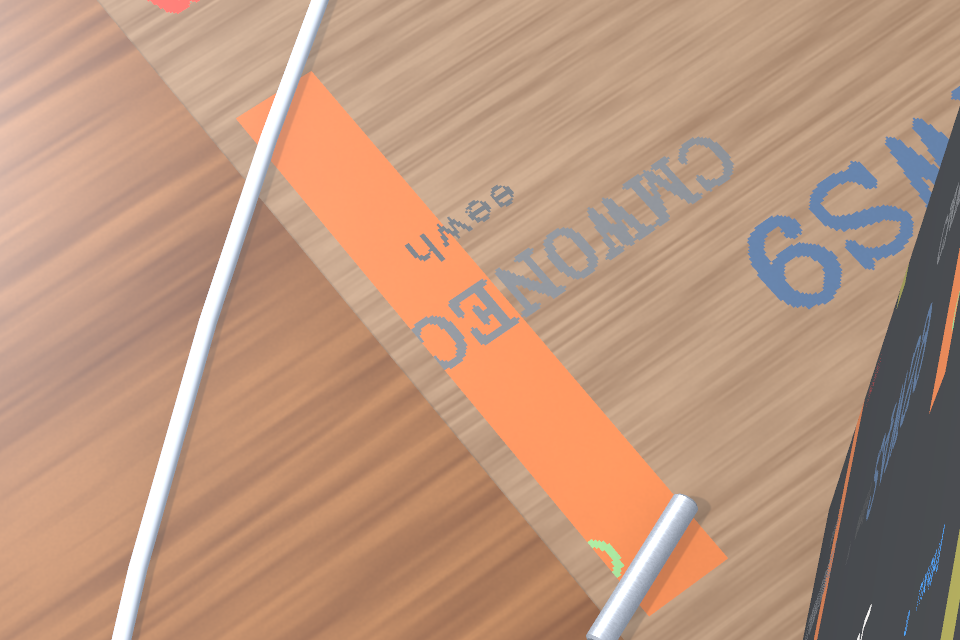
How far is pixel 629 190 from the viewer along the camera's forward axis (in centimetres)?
50.0

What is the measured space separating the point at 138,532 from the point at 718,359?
4.68 inches

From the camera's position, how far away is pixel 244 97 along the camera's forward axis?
511mm

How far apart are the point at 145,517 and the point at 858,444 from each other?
0.460 feet

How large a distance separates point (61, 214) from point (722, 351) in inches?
5.42

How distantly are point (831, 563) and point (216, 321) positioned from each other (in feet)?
0.46

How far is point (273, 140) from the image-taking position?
502 mm

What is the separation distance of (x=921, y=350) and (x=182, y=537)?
0.20 m

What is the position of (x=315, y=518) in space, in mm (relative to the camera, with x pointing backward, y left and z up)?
(-467, 32, -38)

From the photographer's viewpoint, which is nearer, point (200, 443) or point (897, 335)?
point (897, 335)

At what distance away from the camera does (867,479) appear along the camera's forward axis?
0.36m

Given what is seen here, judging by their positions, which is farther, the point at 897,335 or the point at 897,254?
the point at 897,254

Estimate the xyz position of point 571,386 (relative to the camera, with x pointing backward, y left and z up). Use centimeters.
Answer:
(-48.0, -1.8, -1.3)

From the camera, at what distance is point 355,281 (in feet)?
1.61

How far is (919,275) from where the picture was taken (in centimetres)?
34.2

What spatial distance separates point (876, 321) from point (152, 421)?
145 mm

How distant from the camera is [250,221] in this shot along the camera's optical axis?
49.4cm

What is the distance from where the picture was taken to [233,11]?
0.52 meters

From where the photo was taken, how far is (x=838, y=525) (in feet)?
1.36

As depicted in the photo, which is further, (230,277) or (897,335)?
(230,277)

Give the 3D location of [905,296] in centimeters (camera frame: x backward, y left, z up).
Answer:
(-36.6, -6.4, 0.4)
